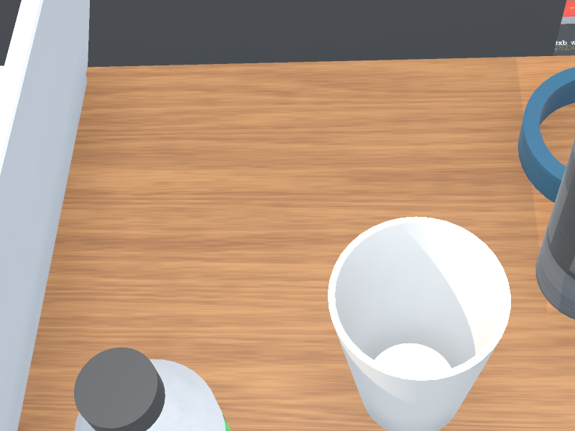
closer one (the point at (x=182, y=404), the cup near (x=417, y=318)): point at (x=182, y=404)
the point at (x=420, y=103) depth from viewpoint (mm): 562
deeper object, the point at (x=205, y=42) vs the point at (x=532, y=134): point at (x=205, y=42)
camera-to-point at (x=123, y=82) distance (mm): 594
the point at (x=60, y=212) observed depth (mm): 541
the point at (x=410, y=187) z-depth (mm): 531
